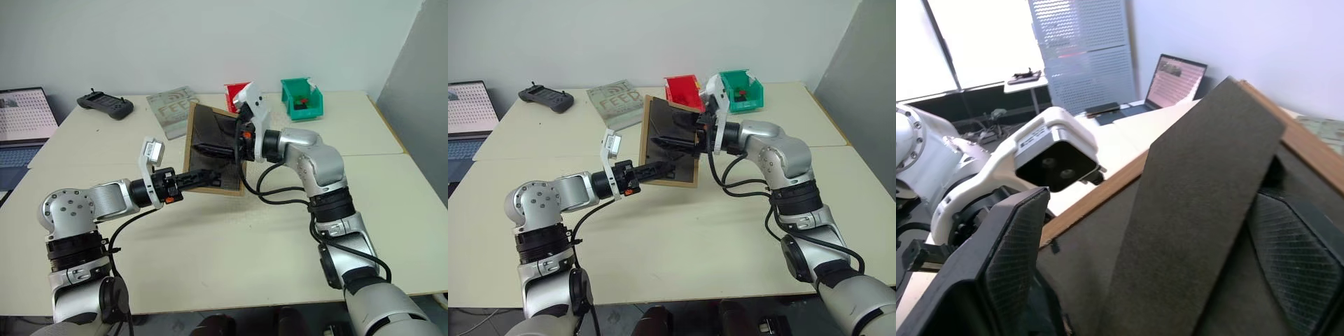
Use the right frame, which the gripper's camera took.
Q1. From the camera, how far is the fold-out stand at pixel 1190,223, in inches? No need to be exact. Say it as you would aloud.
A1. four inches

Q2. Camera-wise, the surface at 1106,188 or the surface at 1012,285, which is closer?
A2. the surface at 1012,285

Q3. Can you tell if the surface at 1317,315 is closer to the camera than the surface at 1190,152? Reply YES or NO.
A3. YES

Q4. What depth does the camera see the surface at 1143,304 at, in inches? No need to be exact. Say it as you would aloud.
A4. four inches

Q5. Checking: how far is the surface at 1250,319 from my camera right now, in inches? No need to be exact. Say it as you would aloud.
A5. three inches

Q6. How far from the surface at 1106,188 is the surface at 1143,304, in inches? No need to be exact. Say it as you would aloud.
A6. three inches

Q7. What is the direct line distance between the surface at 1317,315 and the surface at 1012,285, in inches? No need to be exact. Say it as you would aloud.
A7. three inches

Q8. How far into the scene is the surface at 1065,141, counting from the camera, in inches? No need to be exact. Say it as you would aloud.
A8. six inches

